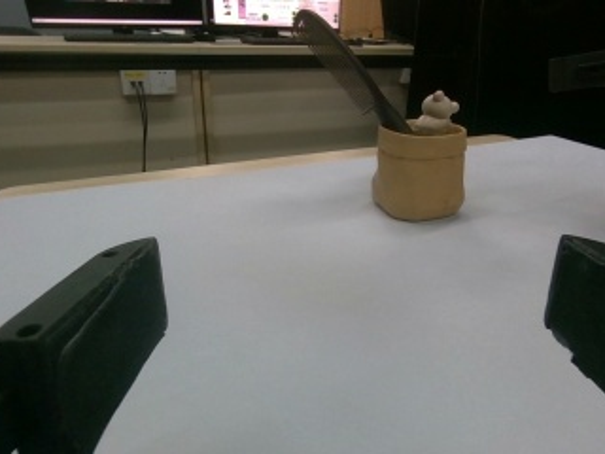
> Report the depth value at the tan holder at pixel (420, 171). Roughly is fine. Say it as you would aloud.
three hundred forty-six millimetres
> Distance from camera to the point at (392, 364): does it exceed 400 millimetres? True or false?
false
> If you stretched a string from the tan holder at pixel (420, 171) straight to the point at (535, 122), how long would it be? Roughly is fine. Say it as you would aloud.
nine hundred eighty-two millimetres
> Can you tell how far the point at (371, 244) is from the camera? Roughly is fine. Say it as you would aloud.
three hundred twenty-eight millimetres
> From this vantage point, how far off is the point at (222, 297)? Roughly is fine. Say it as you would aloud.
two hundred sixty-four millimetres
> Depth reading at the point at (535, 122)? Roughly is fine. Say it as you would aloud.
one thousand one hundred twenty millimetres
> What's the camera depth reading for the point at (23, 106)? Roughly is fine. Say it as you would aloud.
one thousand two hundred fifty-five millimetres
